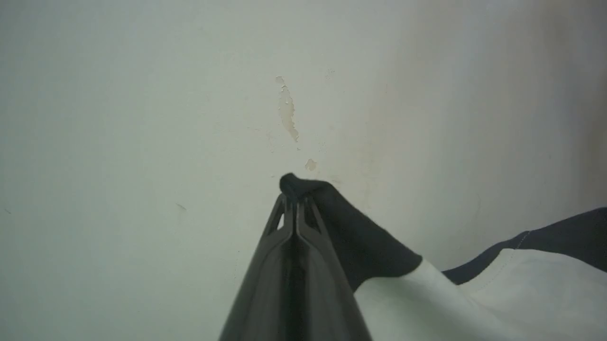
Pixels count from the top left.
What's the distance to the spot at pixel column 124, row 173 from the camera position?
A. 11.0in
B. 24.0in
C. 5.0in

A.

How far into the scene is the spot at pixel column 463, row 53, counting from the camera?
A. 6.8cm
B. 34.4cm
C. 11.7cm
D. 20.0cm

B.

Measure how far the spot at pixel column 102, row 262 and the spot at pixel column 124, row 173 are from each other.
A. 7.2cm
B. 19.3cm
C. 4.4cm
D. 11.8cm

D.

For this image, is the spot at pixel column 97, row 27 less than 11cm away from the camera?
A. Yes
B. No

B.

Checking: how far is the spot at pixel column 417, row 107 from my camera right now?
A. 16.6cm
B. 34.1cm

B.

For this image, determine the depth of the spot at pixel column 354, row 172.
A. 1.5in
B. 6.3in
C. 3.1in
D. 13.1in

D.

